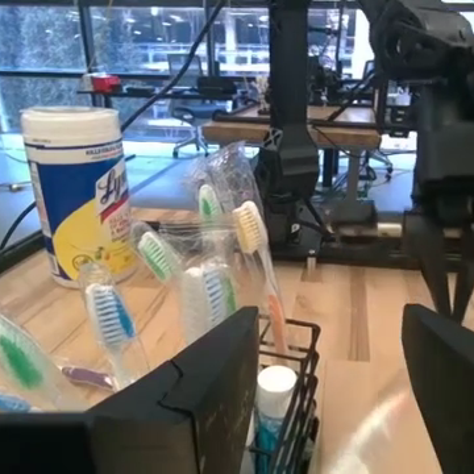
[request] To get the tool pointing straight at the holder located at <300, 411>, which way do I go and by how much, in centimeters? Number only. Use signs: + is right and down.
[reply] -0.8, 13.0
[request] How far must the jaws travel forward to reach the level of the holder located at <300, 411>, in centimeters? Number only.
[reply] 11.2
